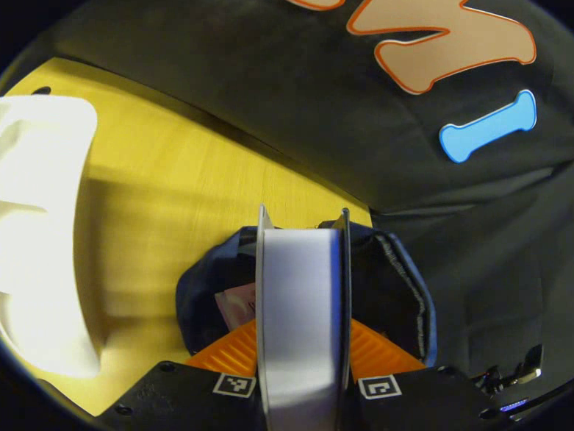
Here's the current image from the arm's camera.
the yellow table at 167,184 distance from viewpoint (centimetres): 34.8
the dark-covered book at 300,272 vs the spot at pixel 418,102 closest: dark-covered book at 300,272
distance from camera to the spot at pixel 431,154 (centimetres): 44.3
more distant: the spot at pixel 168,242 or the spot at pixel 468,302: spot at pixel 468,302
